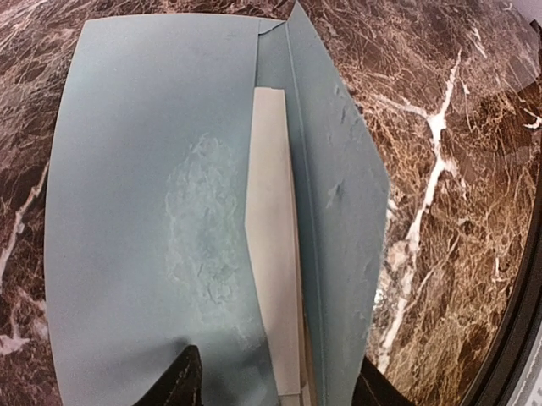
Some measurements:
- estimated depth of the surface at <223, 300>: 10.0 centimeters.
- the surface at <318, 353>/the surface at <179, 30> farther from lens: The surface at <179, 30>.
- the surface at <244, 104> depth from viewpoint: 12.0 centimeters.
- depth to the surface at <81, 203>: 9.9 centimeters.
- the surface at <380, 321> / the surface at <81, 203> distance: 13.4 centimeters.
